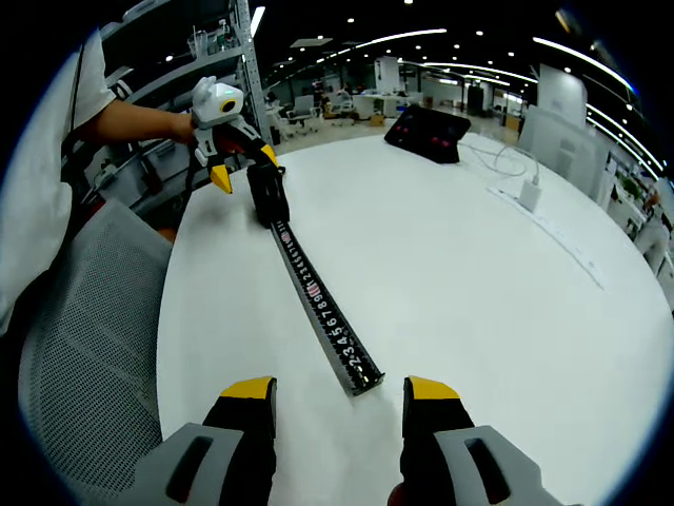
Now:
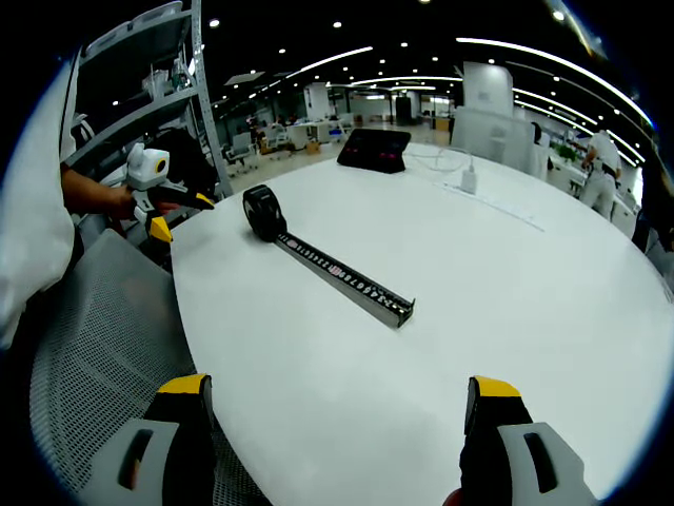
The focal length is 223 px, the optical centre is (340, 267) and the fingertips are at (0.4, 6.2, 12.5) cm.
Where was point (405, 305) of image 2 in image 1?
[374, 373]
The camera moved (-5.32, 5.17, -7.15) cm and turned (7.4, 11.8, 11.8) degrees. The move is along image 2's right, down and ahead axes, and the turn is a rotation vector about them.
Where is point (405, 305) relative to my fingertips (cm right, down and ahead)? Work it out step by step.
Match in image 1: (374, 373)
Lens distortion: small
With the camera's turn undone = (374, 373) rotated by (-7.4, -11.8, -11.8) degrees = (354, 403)
Shift in y = 403 - 305 = 98 px
Pixels from centre = 403 - 267 = 136 px
Depth = (focal length · move down - pixels from centre · move ahead) / shift = (223 · 5.17 - 136 · (-7.15)) / 98 = (1152.91 - (-972.4)) / 98 = 2125.31 / 98 = 21.7 cm
Right of the camera ≈ 6.6 cm
Down from the camera ≈ 3.9 cm
From the fingertips = (right, down, depth) - fingertips = (6.6, 3.9, 21.7) - (0.4, 6.2, 12.5) = (6.2, -2.3, 9.2) cm
Between the fingers? no
